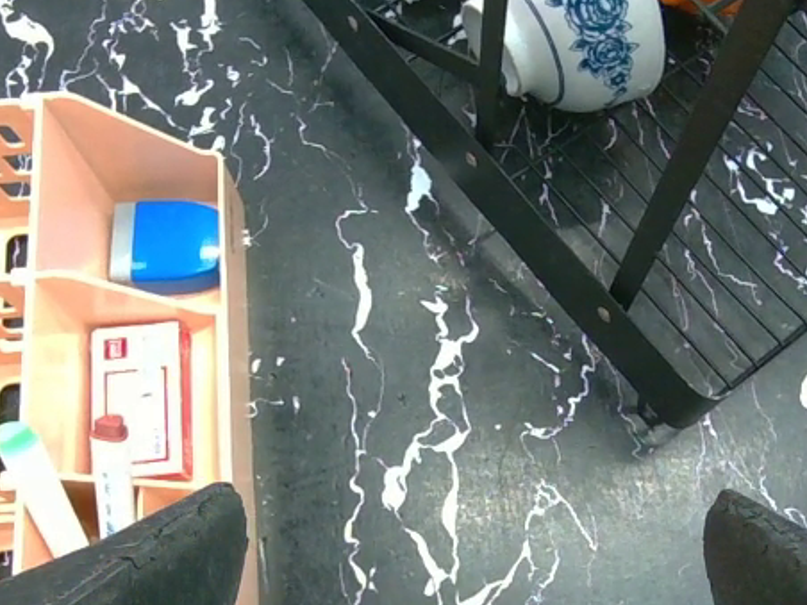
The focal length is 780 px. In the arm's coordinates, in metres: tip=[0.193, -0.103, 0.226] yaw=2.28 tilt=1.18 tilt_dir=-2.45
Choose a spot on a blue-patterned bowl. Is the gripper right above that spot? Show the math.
Blue-patterned bowl: pixel (581, 61)
Spot straight below the gripper: (455, 589)
Error right in the picture ≈ 0.051 m
Error up in the picture ≈ 0.225 m
Picture right, in the arm's axes = (cos(yaw), sin(yaw)) = (cos(2.28), sin(2.28)) = (-0.651, 0.759)
Picture up, in the arm's axes = (-sin(yaw), cos(yaw)) = (-0.759, -0.651)
Move = error right × picture right + error up × picture up = 0.051 × (-0.651, 0.759) + 0.225 × (-0.759, -0.651) = (-0.204, -0.108) m
Goal = tip + move = (0.193, -0.103) + (-0.204, -0.108) = (-0.011, -0.211) m
Length of the move = √((-0.204)² + (-0.108)²) = 0.231 m
Lined up (within 0.02 m)? 0.231 ≥ 0.02, so no
